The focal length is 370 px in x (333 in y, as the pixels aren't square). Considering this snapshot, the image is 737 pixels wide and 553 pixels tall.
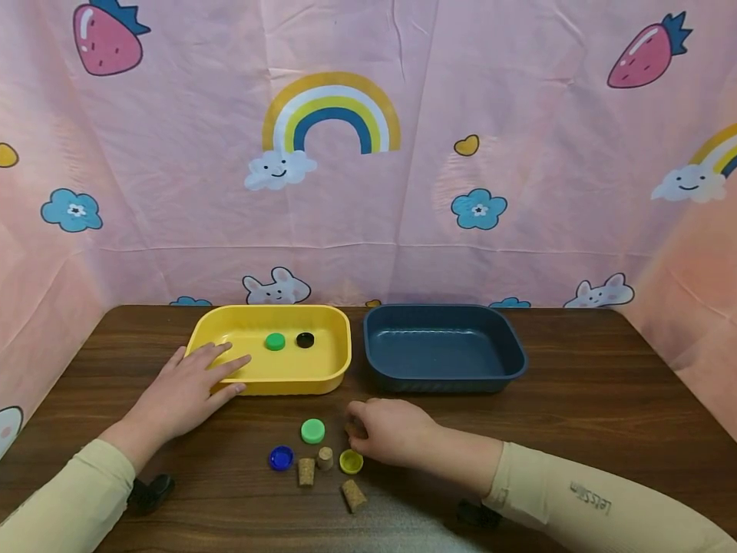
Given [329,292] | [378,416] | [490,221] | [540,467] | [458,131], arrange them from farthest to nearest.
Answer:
[329,292] → [490,221] → [458,131] → [378,416] → [540,467]

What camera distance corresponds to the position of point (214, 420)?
1.682 ft

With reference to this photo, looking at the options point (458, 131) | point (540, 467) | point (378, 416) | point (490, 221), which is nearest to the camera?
point (540, 467)

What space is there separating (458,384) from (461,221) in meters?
0.281

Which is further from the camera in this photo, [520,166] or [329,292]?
[329,292]

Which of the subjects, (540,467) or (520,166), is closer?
(540,467)

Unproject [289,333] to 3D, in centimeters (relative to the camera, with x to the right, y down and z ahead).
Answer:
(-14.1, 11.3, 65.1)

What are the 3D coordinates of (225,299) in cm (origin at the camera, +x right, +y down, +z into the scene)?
(-27.6, 4.9, 69.4)

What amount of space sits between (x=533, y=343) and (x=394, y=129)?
18.45 inches

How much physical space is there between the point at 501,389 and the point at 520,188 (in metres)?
0.342

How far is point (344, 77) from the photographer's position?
44.6 centimetres

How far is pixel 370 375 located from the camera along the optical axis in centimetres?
60.0

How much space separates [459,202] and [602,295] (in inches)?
15.80

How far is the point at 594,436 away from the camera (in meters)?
0.540

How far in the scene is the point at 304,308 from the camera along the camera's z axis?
65.2cm

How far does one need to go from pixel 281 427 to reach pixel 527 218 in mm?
514

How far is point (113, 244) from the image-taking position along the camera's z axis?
23.09 inches

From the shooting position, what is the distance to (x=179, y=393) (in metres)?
0.440

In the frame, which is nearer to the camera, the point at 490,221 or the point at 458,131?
the point at 458,131

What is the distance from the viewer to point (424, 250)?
645 millimetres

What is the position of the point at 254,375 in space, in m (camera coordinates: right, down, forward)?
(-0.175, 0.169, 0.556)

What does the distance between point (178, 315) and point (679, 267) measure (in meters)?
0.874

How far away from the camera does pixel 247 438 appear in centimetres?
49.8
